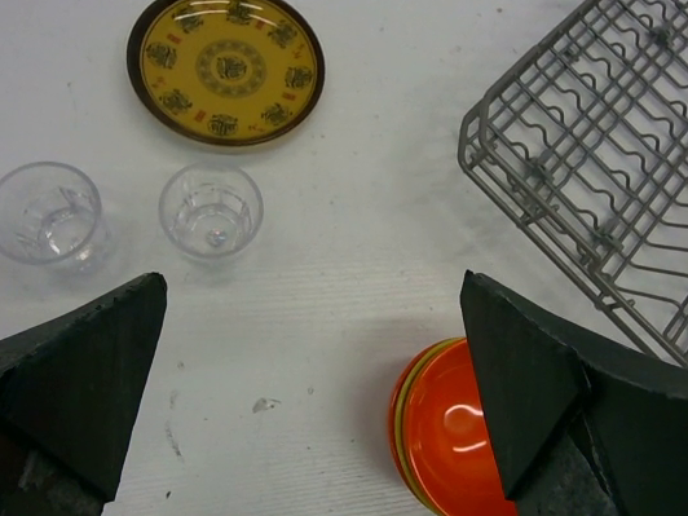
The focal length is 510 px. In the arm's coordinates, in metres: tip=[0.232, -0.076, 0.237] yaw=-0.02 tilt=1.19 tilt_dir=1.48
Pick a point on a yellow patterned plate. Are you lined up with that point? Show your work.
Yellow patterned plate: at (226, 65)
Going straight down, the gripper lands at: (264, 368)
Offset right in the image ≈ -0.043 m
Offset up in the image ≈ 0.232 m
Image right, in the arm's axes = (cos(yaw), sin(yaw)) = (cos(-0.02), sin(-0.02)) = (1.000, -0.020)
Image up, in the arm's axes = (-sin(yaw), cos(yaw)) = (0.020, 1.000)
Move = offset right * image right + offset up * image up = -0.043 * (1.000, -0.020) + 0.232 * (0.020, 1.000) = (-0.038, 0.233) m
Goal = tip + move = (0.232, -0.076) + (-0.038, 0.233) = (0.194, 0.157) m
Distance to move = sqrt((-0.038)^2 + 0.233^2) = 0.236 m
Lined up (within 0.02 m)? 0.236 >= 0.02, so no
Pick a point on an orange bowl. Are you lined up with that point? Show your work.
Orange bowl: at (453, 468)
Going straight down, the gripper lands at: (264, 368)
Offset right in the image ≈ 0.114 m
Offset up in the image ≈ -0.062 m
Image right, in the arm's axes = (cos(yaw), sin(yaw)) = (cos(-0.02), sin(-0.02)) = (1.000, -0.020)
Image up, in the arm's axes = (-sin(yaw), cos(yaw)) = (0.020, 1.000)
Move = offset right * image right + offset up * image up = 0.114 * (1.000, -0.020) + (-0.062) * (0.020, 1.000) = (0.113, -0.064) m
Goal = tip + move = (0.232, -0.076) + (0.113, -0.064) = (0.345, -0.140) m
Distance to move = sqrt(0.113^2 + (-0.064)^2) = 0.130 m
Lined up (within 0.02 m)? 0.130 >= 0.02, so no
